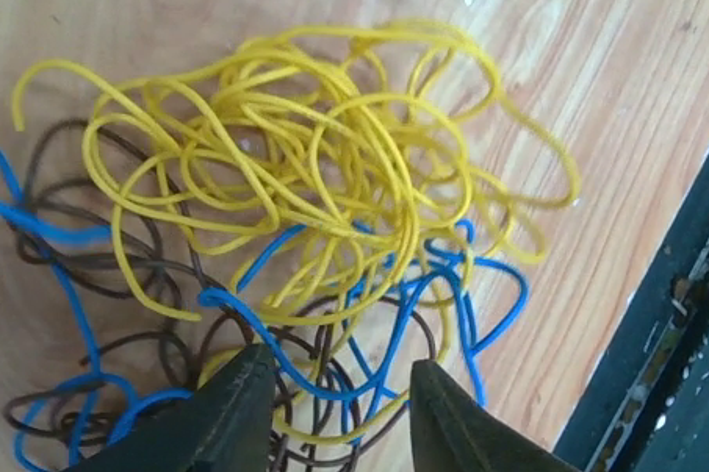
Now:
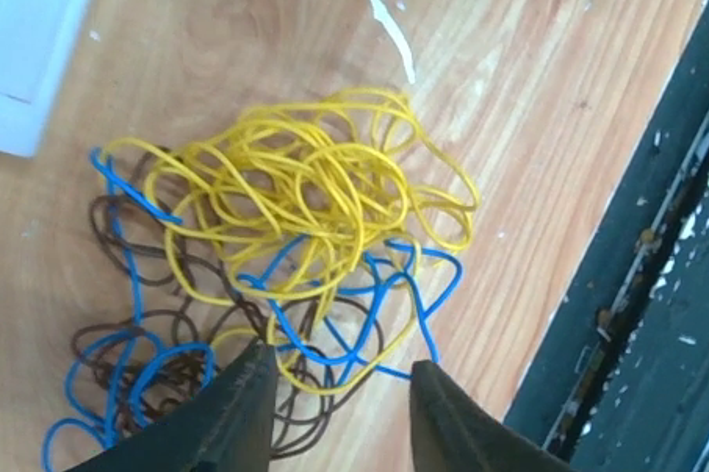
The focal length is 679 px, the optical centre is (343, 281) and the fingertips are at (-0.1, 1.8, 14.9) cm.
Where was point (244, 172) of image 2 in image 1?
[233, 129]
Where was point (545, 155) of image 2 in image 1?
[635, 96]
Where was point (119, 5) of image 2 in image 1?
out of view
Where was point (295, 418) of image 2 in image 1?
[318, 459]
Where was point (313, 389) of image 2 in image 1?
[335, 434]
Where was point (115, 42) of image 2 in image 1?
out of view
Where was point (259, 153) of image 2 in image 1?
[255, 105]
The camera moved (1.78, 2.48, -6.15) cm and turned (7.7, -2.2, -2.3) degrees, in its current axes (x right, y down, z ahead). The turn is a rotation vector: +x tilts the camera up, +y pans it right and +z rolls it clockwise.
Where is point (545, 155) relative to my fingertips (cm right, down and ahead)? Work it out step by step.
Match in image 1: (635, 96)
Lens distortion: small
Without the rotation = (635, 96) rotated by (-7.7, 2.2, 2.3) degrees = (664, 201)
Shift in x = 664 - 545 = 119 px
Pixels from centre = 664 - 343 = 321 px
Depth = (focal length * move right - pixels from centre * move ahead) / shift = (679 * 1.78 - 321 * (-6.15)) / 119 = (1208.62 - (-1974.15)) / 119 = 3182.77 / 119 = 26.7 cm
Right of the camera = (x - centre x) * depth / focal length = (545 - 343) * 26.7 / 679 = 7.9 cm
Down from the camera = (y - centre y) * depth / focal length = (155 - 281) * 26.7 / 679 = -5.0 cm
From the fingertips = (right, down, depth) - fingertips = (7.9, -5.0, 26.7) - (-0.1, 1.8, 14.9) = (8.0, -6.8, 11.8) cm
If I closed now, would that point be between the fingertips? no
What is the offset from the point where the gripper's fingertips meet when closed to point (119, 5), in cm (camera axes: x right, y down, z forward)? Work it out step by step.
Match in image 1: out of view, so can't triangulate
Depth by eye ≈ 21.9 cm
Right of the camera = (x - centre x) * depth / focal length = (119 - 343) * 21.9 / 679 = -7.2 cm
Down from the camera = (y - centre y) * depth / focal length = (5 - 281) * 21.9 / 679 = -8.9 cm
From the fingertips = (right, down, depth) - fingertips = (-7.2, -8.9, 21.9) - (-0.1, 1.8, 14.9) = (-7.1, -10.7, 7.0) cm
If I closed now, would that point be between the fingertips? no
